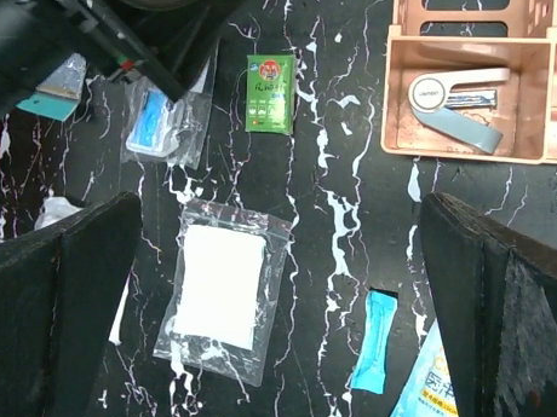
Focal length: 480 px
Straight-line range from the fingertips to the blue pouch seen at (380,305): 22.5 cm.
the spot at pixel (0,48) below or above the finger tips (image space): Above.
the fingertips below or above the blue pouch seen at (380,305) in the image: Above.
